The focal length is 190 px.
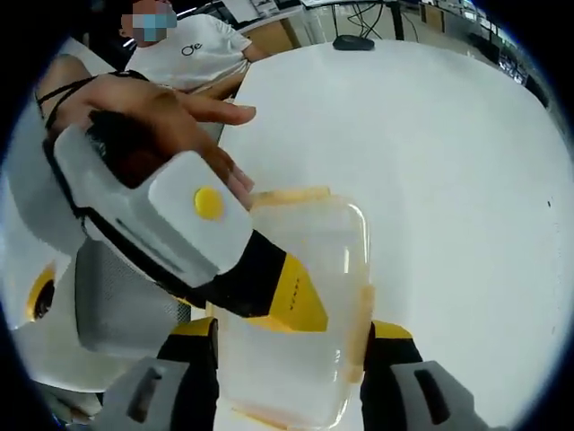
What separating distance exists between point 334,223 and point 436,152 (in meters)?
0.159

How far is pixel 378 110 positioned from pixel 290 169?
6.03 inches

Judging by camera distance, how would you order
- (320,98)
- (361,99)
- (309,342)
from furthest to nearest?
(320,98), (361,99), (309,342)

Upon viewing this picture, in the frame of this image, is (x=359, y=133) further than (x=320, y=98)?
No

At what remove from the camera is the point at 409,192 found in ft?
0.540

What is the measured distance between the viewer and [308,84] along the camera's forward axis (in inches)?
10.45

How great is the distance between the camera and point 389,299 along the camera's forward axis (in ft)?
0.480

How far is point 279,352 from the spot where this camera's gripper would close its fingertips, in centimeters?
8.5

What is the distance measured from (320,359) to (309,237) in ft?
0.413

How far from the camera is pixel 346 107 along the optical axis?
22.2 centimetres

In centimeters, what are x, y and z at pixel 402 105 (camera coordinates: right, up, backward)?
(16.5, 17.7, -19.2)

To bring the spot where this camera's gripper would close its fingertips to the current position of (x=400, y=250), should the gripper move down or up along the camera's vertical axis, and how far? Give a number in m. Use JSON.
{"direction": "up", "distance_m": 0.035}

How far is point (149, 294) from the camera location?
0.200 meters

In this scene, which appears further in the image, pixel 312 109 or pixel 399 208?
pixel 312 109

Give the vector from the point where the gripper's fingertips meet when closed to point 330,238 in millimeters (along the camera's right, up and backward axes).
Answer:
(31, 45, -55)

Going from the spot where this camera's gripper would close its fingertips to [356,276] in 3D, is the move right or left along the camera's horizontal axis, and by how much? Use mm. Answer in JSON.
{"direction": "right", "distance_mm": 52}

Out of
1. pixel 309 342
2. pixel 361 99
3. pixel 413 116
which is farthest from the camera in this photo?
pixel 361 99

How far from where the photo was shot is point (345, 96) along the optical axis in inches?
9.02

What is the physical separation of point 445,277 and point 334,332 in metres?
0.121

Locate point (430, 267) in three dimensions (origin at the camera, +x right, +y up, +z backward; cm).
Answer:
(13.4, -3.7, -13.9)

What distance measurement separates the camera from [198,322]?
0.089m

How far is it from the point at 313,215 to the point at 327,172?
52 millimetres

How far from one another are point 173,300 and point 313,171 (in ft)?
0.858

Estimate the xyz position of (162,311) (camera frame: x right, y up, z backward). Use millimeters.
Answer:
(-178, -118, -207)

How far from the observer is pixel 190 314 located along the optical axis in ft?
0.763

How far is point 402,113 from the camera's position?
0.189 metres

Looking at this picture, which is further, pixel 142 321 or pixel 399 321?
pixel 142 321
